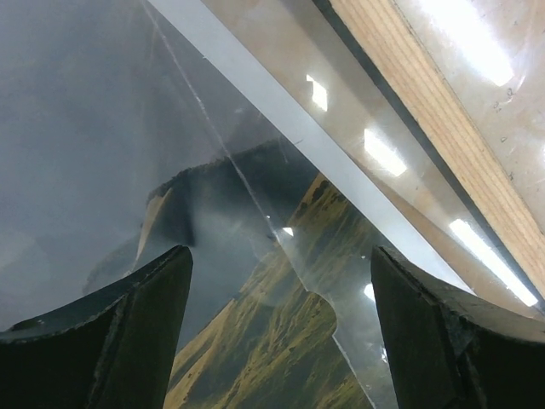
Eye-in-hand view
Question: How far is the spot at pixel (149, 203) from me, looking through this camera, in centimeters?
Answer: ~15.4 cm

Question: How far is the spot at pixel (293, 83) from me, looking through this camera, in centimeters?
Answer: ~13.8 cm

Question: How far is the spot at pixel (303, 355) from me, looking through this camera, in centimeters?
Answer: ~19.8 cm

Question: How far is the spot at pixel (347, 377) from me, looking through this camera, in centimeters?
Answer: ~20.7 cm

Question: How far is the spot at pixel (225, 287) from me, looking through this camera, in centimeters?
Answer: ~17.6 cm

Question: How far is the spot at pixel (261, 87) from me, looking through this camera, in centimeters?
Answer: ~13.7 cm

